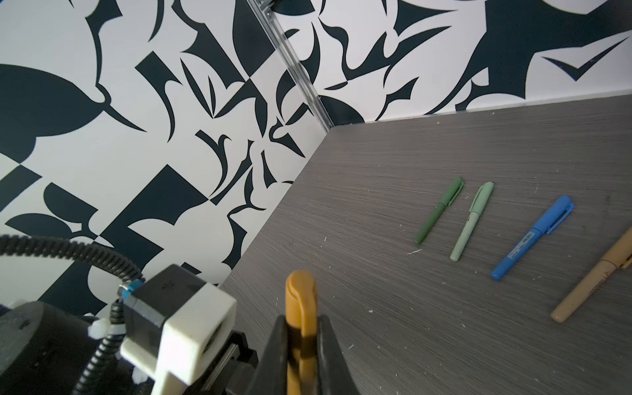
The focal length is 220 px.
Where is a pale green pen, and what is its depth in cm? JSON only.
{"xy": [481, 198], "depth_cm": 34.7}
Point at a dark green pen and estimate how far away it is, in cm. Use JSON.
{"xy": [453, 191], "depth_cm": 38.3}
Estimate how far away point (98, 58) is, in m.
0.458
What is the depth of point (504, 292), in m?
0.277
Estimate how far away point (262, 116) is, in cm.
69.6
